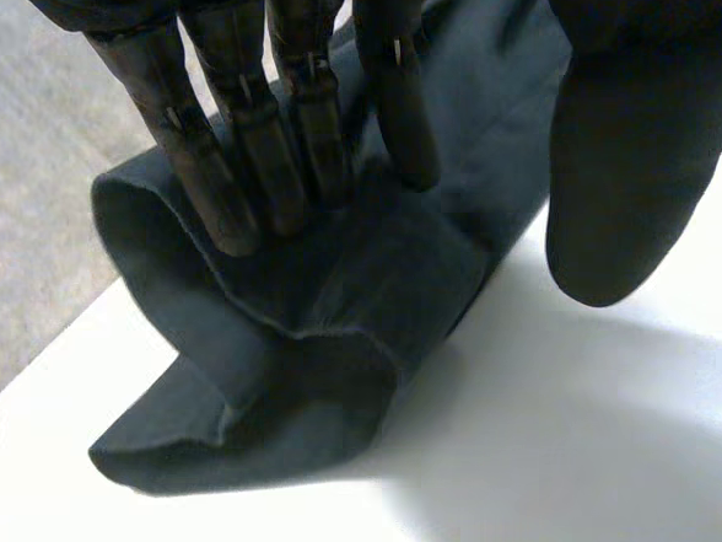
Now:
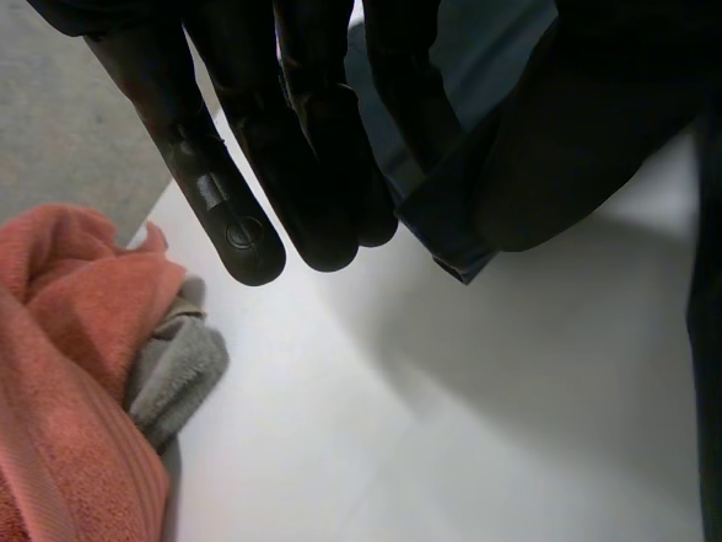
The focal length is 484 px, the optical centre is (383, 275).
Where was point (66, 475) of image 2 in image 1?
out of view
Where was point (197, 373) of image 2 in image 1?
out of view
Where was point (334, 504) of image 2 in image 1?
out of view
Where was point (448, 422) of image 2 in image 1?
out of view
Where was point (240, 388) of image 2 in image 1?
out of view
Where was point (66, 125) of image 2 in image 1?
out of view
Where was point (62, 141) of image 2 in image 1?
out of view
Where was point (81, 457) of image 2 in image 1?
out of view
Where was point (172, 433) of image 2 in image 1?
out of view
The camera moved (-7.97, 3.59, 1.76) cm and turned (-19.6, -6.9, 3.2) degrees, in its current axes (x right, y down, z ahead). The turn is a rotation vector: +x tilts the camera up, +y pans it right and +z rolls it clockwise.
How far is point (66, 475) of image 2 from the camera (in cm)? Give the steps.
In image 1: out of view, so can't triangulate
Depth by eye ≈ 20.6 cm
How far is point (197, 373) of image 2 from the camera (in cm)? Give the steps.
In image 1: out of view, so can't triangulate
Depth by eye ≈ 26.7 cm
